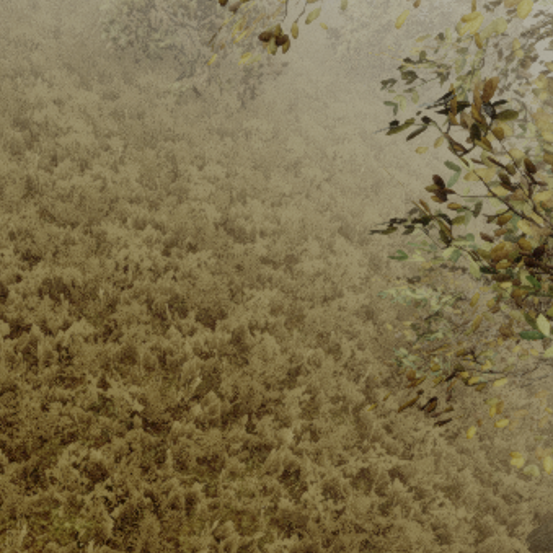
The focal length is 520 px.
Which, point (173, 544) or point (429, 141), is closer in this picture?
point (173, 544)

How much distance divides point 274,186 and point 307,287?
2.32 m

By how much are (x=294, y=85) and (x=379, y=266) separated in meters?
7.07

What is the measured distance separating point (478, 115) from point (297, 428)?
14.8ft

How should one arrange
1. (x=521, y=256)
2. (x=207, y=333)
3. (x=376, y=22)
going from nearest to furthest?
(x=521, y=256), (x=207, y=333), (x=376, y=22)

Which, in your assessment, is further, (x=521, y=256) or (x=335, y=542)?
(x=335, y=542)

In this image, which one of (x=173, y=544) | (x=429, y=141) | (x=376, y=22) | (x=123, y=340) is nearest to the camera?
(x=173, y=544)

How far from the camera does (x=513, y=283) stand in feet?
9.72

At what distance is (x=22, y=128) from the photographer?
32.7 ft

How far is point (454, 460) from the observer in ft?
22.5

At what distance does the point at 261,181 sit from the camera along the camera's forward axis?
32.2ft

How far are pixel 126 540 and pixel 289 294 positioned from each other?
175 inches

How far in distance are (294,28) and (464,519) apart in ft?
20.3

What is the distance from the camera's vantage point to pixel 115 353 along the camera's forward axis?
6.42 meters

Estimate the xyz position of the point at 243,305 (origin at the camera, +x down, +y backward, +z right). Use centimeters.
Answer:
(48, -814, -50)

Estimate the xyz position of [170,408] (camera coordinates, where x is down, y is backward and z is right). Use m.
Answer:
(1.65, -6.40, -1.30)

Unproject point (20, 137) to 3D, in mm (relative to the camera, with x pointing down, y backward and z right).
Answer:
(-2321, -9274, -4337)

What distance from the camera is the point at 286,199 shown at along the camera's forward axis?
1037 centimetres

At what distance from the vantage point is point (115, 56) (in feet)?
39.6

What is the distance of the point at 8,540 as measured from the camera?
4.92m

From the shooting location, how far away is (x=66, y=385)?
632cm

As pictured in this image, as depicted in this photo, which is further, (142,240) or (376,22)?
(376,22)

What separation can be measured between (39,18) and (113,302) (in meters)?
8.54
